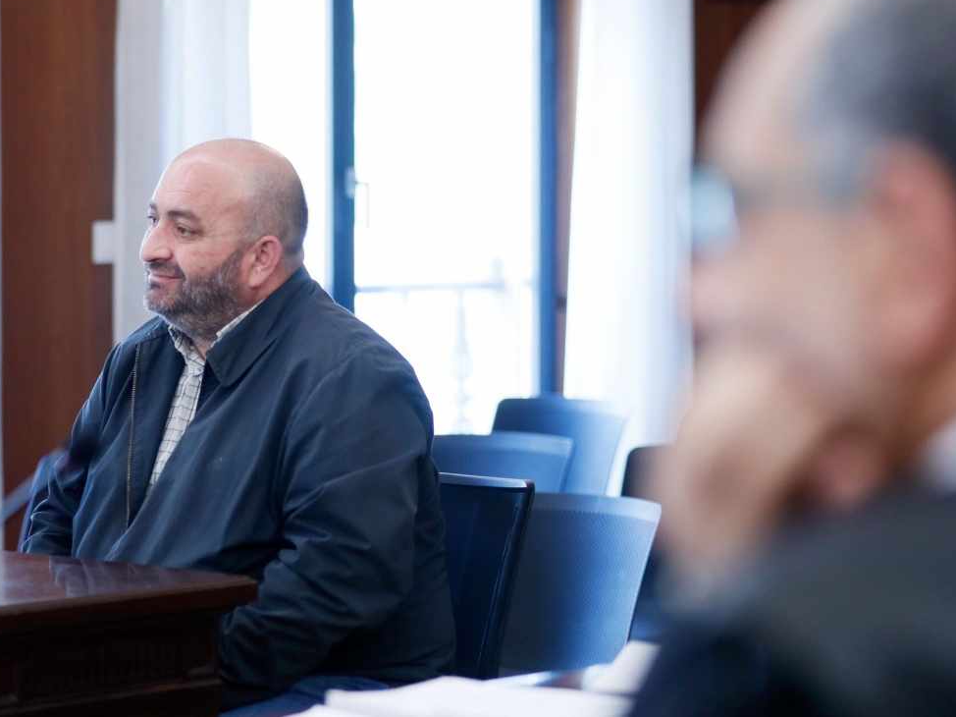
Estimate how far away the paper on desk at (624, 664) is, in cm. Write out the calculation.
Endpoints: (584, 690), (656, 644)
Actual span ≈ 7.8 cm
Span in the image = √((656 - 584)² + (690 - 644)²) = 85 px
Focal length ≈ 3520 px
Distance from the camera = focal length × actual span / span in the image = 3520 × 7.8 / 85 = 323.0 cm
